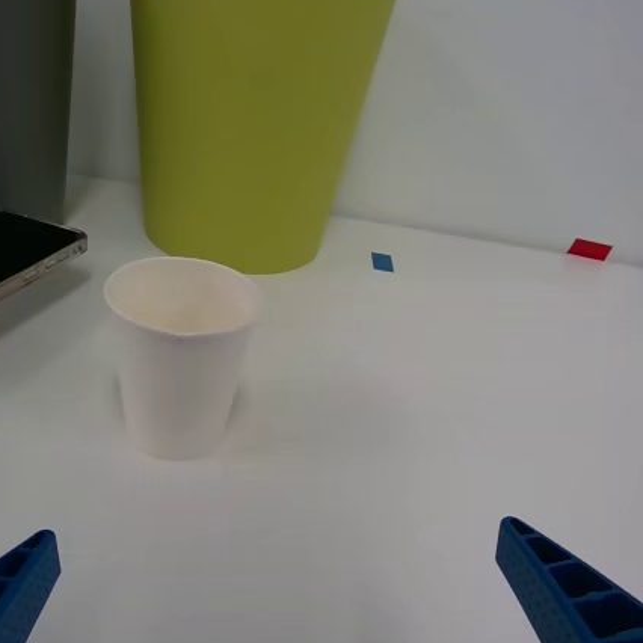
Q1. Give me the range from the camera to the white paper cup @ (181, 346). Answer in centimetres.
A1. 24.7 cm.

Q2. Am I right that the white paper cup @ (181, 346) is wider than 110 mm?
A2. No.

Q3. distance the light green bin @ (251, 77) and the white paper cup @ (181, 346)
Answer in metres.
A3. 0.228 m.

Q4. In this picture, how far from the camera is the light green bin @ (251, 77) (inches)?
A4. 15.1 in.

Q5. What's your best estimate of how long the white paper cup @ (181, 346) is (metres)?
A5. 0.100 m.

